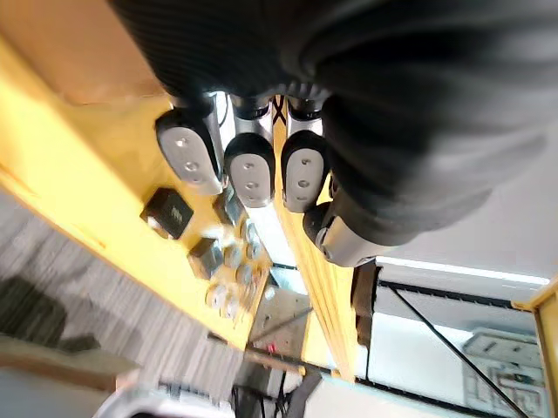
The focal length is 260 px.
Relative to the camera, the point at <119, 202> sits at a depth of 0.573 meters.
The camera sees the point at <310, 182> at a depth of 0.110 meters.
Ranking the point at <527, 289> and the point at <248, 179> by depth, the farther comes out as the point at <527, 289>.
